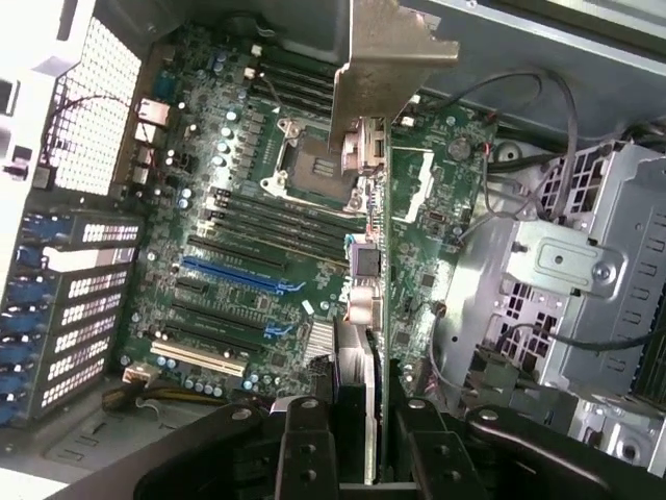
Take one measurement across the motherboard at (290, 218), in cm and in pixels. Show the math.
Physical size ≈ 30.5 cm
Edge pixels: (245, 390), (331, 66)
Size in pixels = √((331 - 245)² + (390 - 66)²) = 335 px
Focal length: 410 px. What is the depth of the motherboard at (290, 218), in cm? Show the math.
Depth = focal length × physical size / size in pixels = 410 × 30.5 / 335 = 37.3 cm
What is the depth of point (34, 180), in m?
0.228
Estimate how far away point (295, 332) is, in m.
0.382
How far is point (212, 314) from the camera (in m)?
0.378
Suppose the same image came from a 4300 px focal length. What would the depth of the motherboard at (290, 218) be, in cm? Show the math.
Depth = focal length × physical size / size in pixels = 4300 × 30.5 / 335 = 391.5 cm
